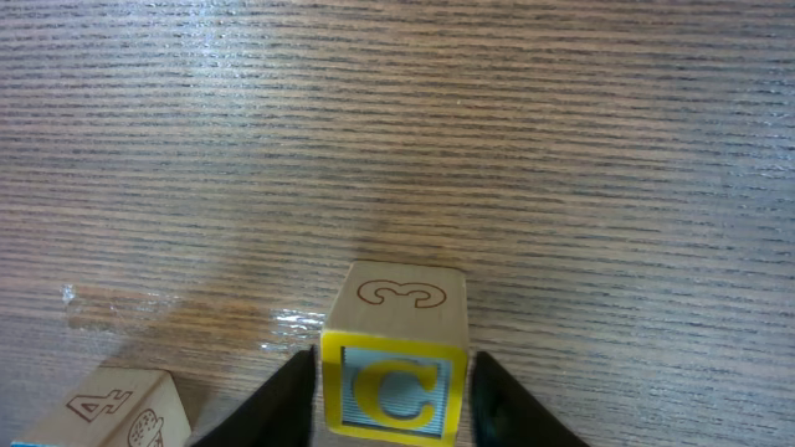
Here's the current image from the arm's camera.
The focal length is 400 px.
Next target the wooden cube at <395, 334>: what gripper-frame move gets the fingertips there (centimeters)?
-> right: 0.1 cm, up: 1.7 cm, back: 0.8 cm
